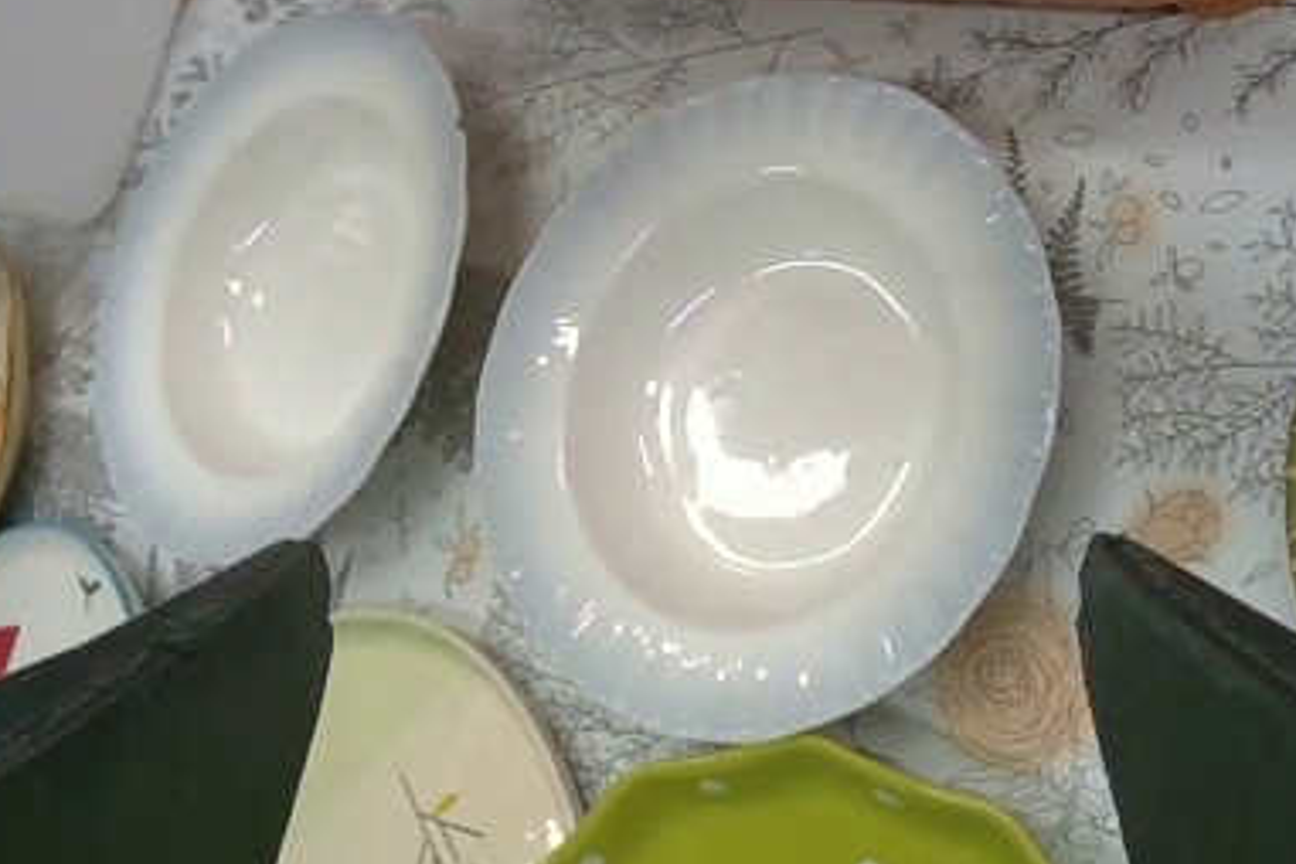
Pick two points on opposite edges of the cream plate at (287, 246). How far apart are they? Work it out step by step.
Actual span ≈ 20.6 cm
Edges: (188, 557), (370, 11)
Apparent span = √((370 − 188)² + (557 − 11)²) = 576 px
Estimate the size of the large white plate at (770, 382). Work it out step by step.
Actual span ≈ 17.8 cm
Edges: (562, 666), (979, 146)
Apparent span = √((979 − 562)² + (666 − 146)²) = 667 px
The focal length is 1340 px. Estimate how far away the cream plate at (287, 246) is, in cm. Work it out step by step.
Distance = focal length × actual span ÷ apparent span = 1340 × 20.6 ÷ 576 = 47.9 cm
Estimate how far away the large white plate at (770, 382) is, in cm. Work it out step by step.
Distance = focal length × actual span ÷ apparent span = 1340 × 17.8 ÷ 667 = 35.8 cm
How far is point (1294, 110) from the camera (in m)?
0.327
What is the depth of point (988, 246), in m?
0.328
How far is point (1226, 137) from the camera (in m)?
0.335
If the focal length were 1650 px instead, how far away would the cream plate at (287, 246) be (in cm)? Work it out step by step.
Distance = focal length × actual span ÷ apparent span = 1650 × 20.6 ÷ 576 = 59.0 cm
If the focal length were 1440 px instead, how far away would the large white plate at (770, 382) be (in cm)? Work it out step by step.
Distance = focal length × actual span ÷ apparent span = 1440 × 17.8 ÷ 667 = 38.4 cm
